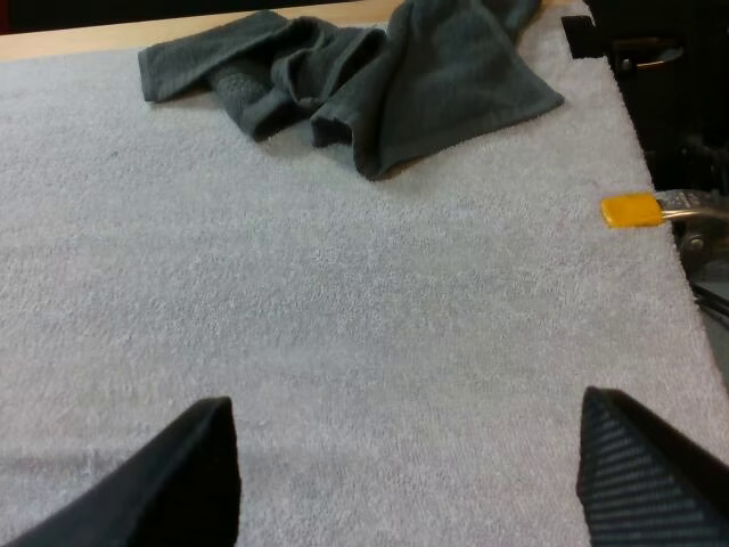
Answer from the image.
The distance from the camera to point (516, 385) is 15.0 inches.
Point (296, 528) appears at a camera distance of 13.5 inches.
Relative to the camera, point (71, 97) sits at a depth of 24.4 inches.
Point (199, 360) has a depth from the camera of 16.3 inches.
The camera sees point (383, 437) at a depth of 14.5 inches.
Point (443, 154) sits 20.3 inches from the camera.
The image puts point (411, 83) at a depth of 21.7 inches.
